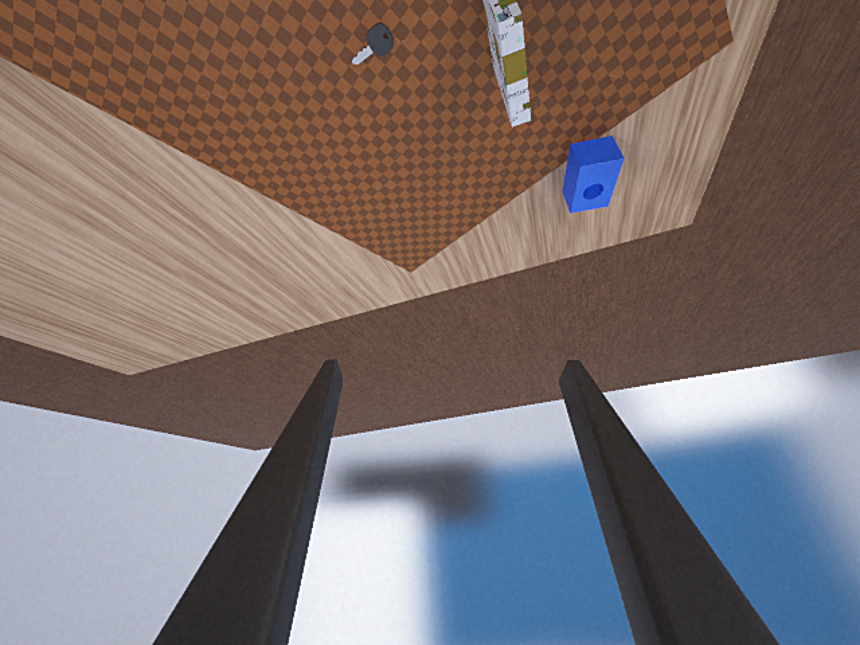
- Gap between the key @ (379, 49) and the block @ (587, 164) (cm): 20
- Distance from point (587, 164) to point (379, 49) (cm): 22
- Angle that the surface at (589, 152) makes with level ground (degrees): 90
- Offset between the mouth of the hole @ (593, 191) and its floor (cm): 1
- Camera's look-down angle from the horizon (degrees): 30
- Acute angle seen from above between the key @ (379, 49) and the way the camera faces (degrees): 61
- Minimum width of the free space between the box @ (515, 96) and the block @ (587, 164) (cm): 11
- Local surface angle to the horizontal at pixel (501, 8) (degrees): 90
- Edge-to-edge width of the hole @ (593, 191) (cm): 2
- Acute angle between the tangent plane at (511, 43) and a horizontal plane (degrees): 0
